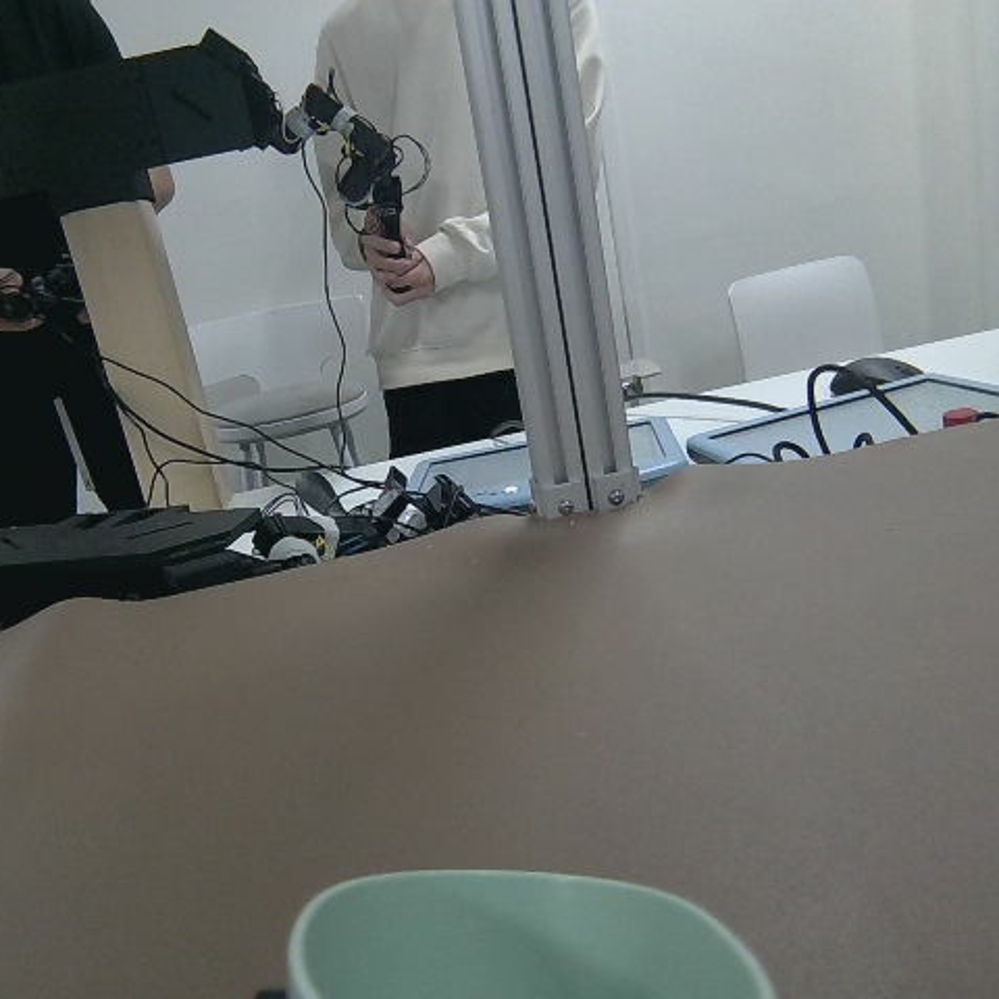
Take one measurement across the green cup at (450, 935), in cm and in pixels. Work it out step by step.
Actual size ≈ 8.8 cm
Opposite edges: (292, 935), (733, 935)
Apparent size = 733 - 292 = 441 px
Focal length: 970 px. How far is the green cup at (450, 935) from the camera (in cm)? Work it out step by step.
Distance = focal length × actual size / apparent size = 970 × 8.8 / 441 = 19.4 cm
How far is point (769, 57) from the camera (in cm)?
235.9
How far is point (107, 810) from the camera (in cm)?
40.0
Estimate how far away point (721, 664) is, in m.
0.413
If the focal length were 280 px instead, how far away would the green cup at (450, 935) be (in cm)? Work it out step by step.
Distance = focal length × actual size / apparent size = 280 × 8.8 / 441 = 5.6 cm
